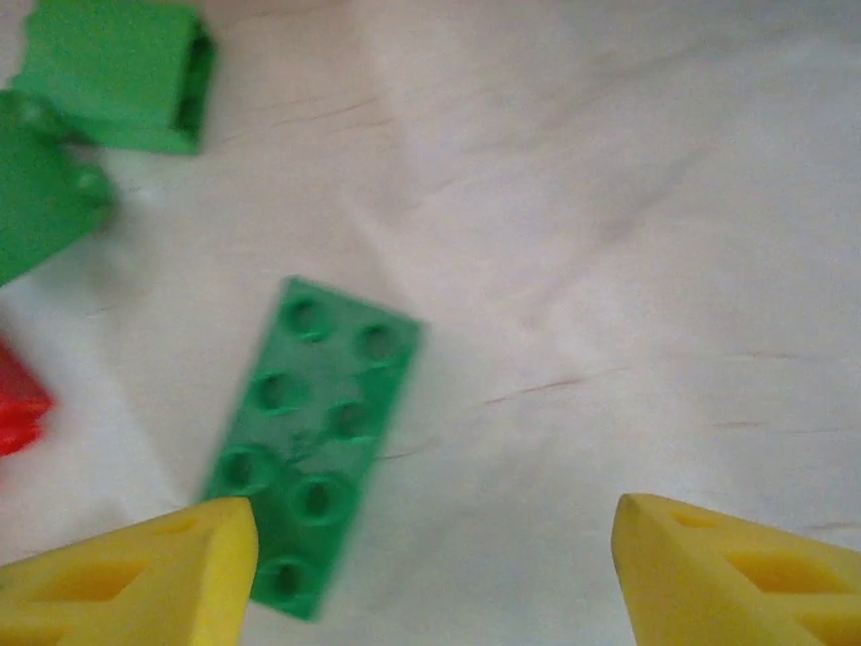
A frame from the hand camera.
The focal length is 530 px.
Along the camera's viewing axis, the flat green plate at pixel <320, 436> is 4 inches out.
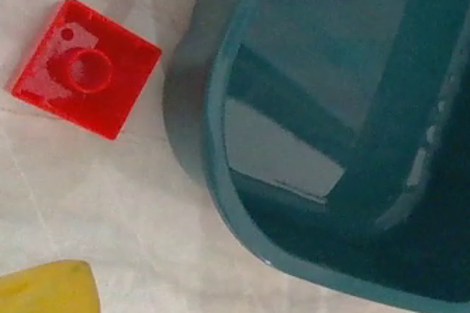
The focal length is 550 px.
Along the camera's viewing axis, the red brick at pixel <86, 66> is 7 inches out.
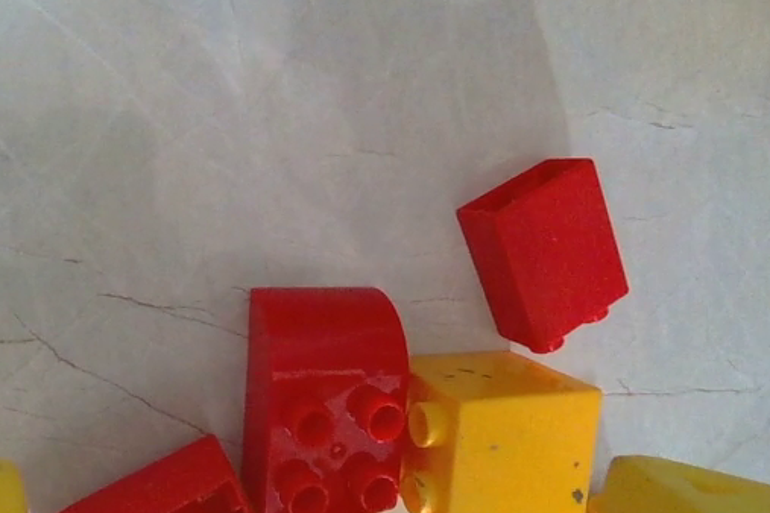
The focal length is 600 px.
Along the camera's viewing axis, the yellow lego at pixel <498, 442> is 5 inches out.
